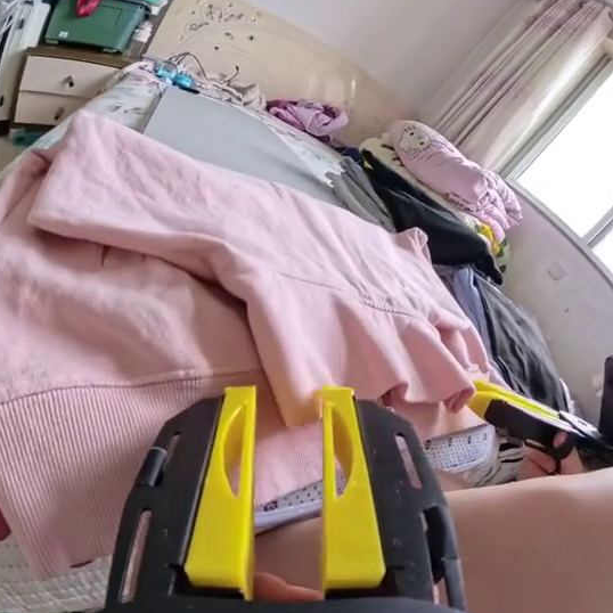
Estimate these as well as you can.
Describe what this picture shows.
A pink sweatshirt is spread out in front of black and yellow gripper jaws, with piles of clothes and bedding behind it and a curtained window to the right.
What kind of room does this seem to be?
It seems to be a bedroom.
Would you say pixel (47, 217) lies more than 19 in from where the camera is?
No.
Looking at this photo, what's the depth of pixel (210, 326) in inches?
Roughly 7.9 in.
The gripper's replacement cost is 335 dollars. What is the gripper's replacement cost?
335 dollars
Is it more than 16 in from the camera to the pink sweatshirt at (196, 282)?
No.
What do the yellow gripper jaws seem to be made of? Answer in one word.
Plastic
